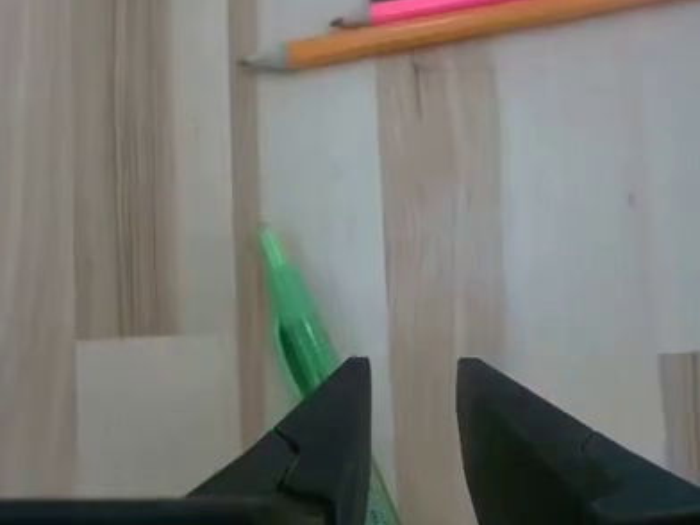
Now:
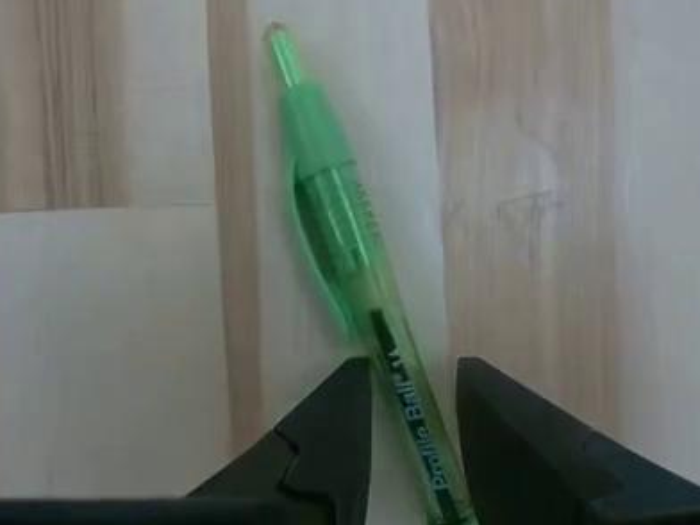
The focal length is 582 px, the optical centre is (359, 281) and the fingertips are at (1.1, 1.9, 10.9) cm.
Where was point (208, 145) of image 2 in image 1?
[232, 294]
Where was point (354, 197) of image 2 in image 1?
[320, 337]
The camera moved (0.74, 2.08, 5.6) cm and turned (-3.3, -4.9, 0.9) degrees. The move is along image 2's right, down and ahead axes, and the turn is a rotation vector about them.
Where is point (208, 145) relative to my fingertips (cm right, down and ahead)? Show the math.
Same point in image 1: (232, 294)
Lens distortion: small
Without the rotation = (232, 294) rotated by (3.3, 4.9, -0.9) degrees = (283, 262)
Shift in y = 262 - 145 = 117 px
Pixels from centre = 262 - 281 = -19 px
Depth = (focal length · move down - pixels from centre · move ahead) / shift = (582 · 2.08 - (-19) · 5.6) / 117 = (1210.56 - (-106.4)) / 117 = 1316.96 / 117 = 11.3 cm
Right of the camera = (x - centre x) · depth / focal length = (208 - 359) · 11.3 / 582 = -2.9 cm
Down from the camera = (y - centre y) · depth / focal length = (145 - 281) · 11.3 / 582 = -2.6 cm
From the fingertips = (right, down, depth) - fingertips = (-2.9, -2.6, 11.3) - (1.1, 1.9, 10.9) = (-4.0, -4.5, 0.4) cm
Between the fingers? no
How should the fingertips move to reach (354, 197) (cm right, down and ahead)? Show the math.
Same point in image 1: (320, 337)
Lens distortion: small
Without the rotation = (320, 337) rotated by (3.3, 4.9, -0.9) degrees = (371, 303)
Shift in y = 303 - 197 = 106 px
Pixels from centre = 303 - 281 = 22 px
Depth = (focal length · move down - pixels from centre · move ahead) / shift = (582 · 2.08 - 22 · 5.6) / 106 = (1210.56 - 123.2) / 106 = 1087.36 / 106 = 10.3 cm
Right of the camera = (x - centre x) · depth / focal length = (354 - 359) · 10.3 / 582 = -0.1 cm
Down from the camera = (y - centre y) · depth / focal length = (197 - 281) · 10.3 / 582 = -1.5 cm
From the fingertips = (right, down, depth) - fingertips = (-0.1, -1.5, 10.3) - (1.1, 1.9, 10.9) = (-1.2, -3.4, -0.6) cm
Between the fingers? no
